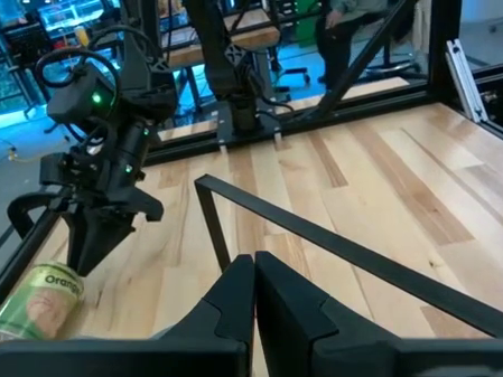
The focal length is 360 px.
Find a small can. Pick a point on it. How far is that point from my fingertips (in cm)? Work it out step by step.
Where the fingertips would meet: at (251, 268), depth ≈ 11.0 cm
Small can: at (30, 317), depth ≈ 37.6 cm
Ahead = object depth - fingertip depth = 37.6 - 11.0 = 26.6 cm
Right of the fingertips ≈ -20.5 cm
Down from the fingertips ≈ 9.8 cm
Total distance = sqrt(ahead^2 + right^2 + down^2) = sqrt(26.6^2 + (-20.5)^2 + 9.8^2) = 35.0 cm
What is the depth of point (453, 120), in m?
0.607
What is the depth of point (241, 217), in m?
0.521
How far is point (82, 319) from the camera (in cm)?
42.5
